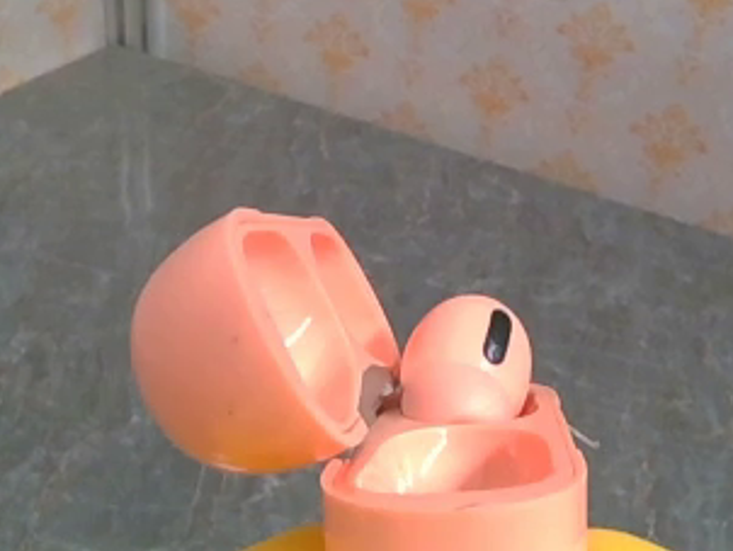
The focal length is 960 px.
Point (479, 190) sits 67.9 cm from the camera.
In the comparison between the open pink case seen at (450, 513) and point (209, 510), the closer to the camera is the open pink case seen at (450, 513).
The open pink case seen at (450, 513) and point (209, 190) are 59.2 cm apart.
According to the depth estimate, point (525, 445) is 7.9 cm from the camera.
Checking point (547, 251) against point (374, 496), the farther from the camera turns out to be point (547, 251).
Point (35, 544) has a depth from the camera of 40.6 cm.
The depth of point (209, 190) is 64.5 cm.
